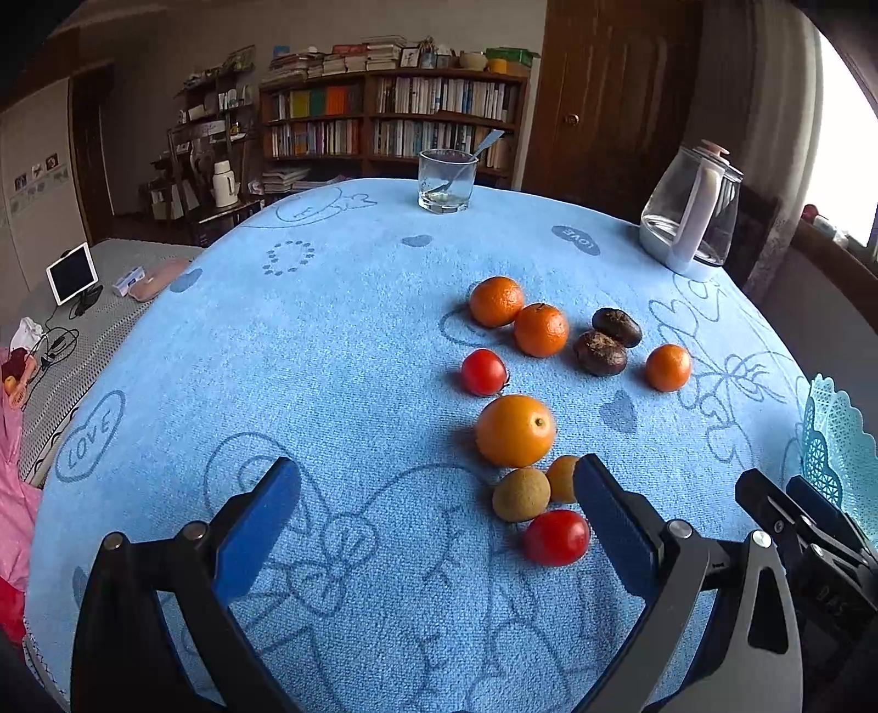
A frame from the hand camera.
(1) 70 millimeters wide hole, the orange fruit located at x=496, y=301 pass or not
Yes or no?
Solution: Yes.
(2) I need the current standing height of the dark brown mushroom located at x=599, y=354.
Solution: 21 millimeters.
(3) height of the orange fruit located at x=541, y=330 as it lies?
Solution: 28 millimeters.
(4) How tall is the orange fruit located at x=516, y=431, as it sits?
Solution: 37 millimeters.
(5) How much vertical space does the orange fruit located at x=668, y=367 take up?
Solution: 31 millimeters.
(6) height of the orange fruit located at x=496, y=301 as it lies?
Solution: 29 millimeters.
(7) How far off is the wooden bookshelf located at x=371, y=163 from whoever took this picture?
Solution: 1666 millimeters.
